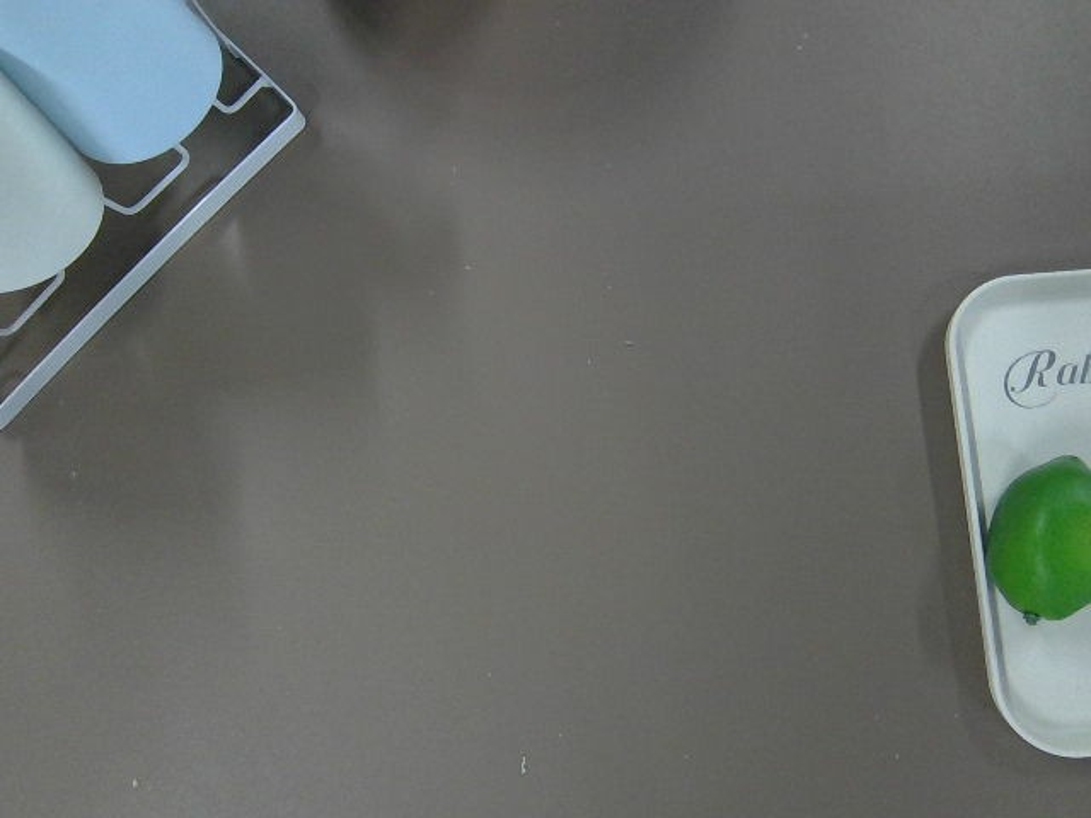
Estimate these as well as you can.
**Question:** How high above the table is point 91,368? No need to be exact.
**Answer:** About 0 centimetres.

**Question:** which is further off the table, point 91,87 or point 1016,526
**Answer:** Point 91,87.

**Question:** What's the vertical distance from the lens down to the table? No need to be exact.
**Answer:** About 39 centimetres.

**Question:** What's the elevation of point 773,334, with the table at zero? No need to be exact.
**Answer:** About 0 centimetres.

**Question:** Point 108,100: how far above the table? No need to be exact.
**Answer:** About 11 centimetres.

